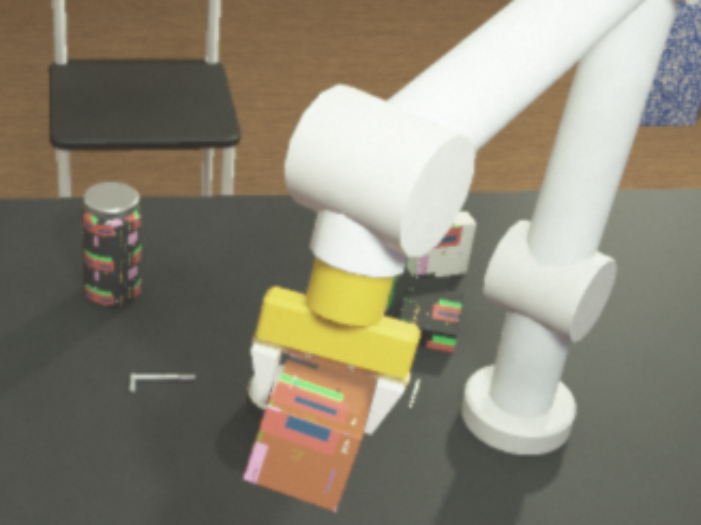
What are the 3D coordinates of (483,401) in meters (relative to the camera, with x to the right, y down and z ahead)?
(0.151, 0.159, 1.421)

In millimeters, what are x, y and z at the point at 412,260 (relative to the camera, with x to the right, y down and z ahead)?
(83, -3, 1664)

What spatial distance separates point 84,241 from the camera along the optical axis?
1.499 m

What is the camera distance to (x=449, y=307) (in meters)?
1.573

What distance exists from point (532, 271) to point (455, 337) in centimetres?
25.1

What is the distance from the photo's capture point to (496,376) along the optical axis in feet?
4.617

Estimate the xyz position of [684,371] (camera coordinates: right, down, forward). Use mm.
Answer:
(413, 136, 1564)

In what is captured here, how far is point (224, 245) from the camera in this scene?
168.5cm

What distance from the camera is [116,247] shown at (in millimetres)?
1488

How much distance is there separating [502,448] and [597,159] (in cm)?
35.8

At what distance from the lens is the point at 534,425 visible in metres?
1.397

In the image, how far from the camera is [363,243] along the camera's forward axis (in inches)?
35.72

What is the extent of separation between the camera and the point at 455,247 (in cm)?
165.7

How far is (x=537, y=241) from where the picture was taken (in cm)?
129.8
